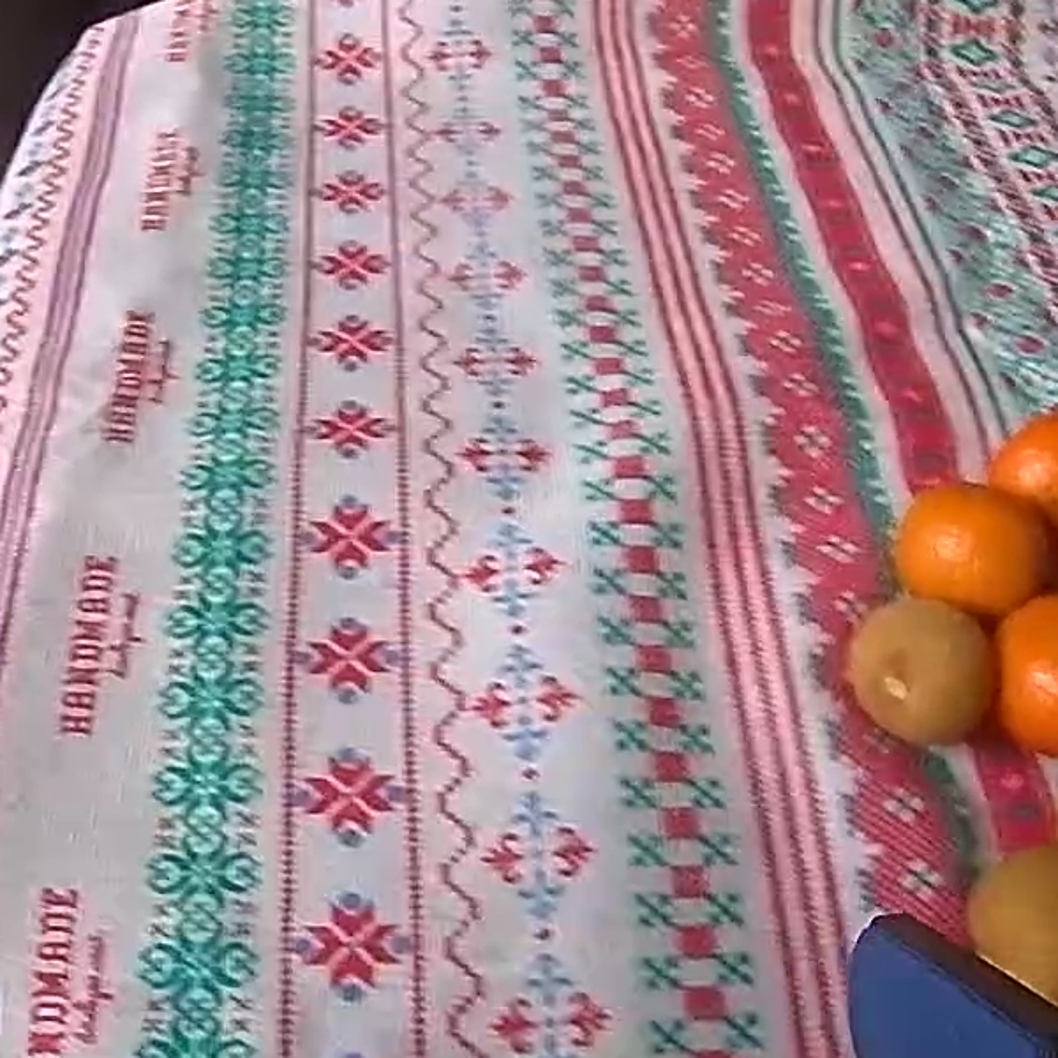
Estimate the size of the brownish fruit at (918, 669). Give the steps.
Physical size ≈ 2.6 cm
Opposite edges: (918, 600), (918, 743)
Apparent size = 743 - 600 = 143 px
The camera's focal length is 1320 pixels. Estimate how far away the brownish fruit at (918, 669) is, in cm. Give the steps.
Depth = focal length · physical size / apparent size = 1320 · 2.6 / 143 = 24.0 cm
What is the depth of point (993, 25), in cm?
35.9
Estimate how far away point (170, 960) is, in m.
0.208
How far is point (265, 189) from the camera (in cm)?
32.5
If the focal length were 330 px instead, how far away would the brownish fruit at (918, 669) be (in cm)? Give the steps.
Depth = focal length · physical size / apparent size = 330 · 2.6 / 143 = 6.0 cm
